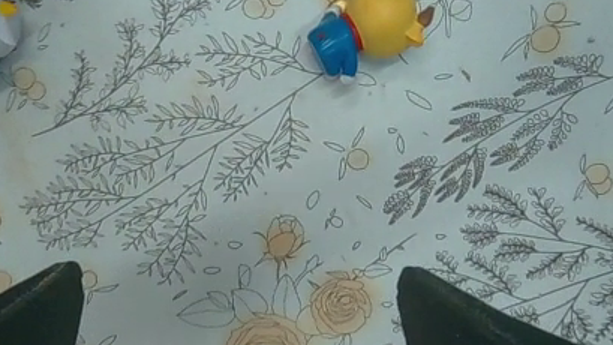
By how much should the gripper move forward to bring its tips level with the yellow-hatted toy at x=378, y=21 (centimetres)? I'd say 11.0 centimetres.
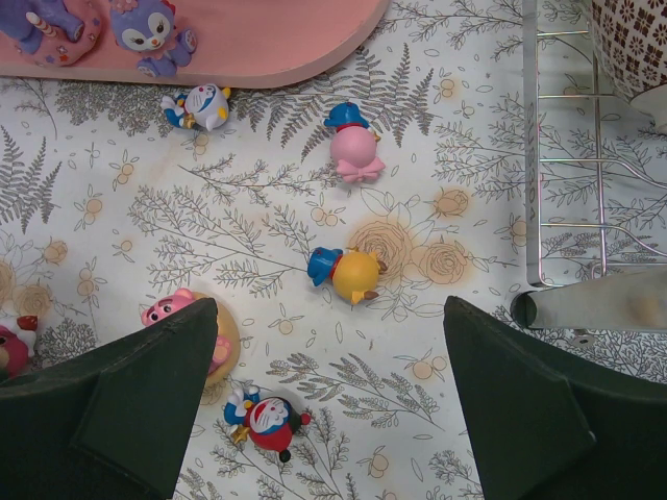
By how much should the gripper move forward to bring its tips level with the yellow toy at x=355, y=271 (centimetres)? I'd say 6.4 centimetres.
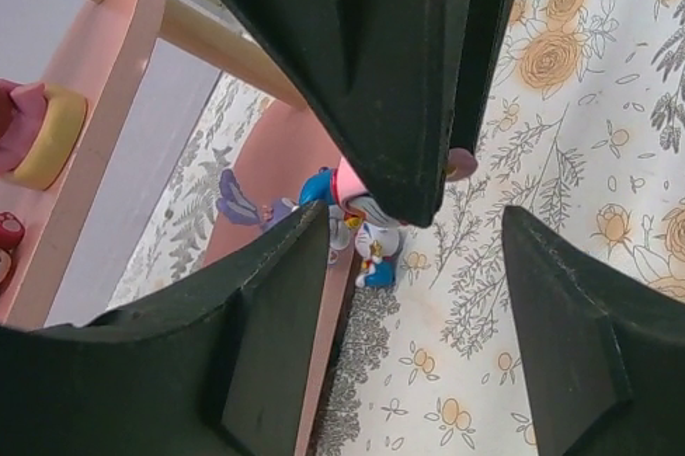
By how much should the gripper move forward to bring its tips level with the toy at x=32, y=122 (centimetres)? I'd say 8.6 centimetres.
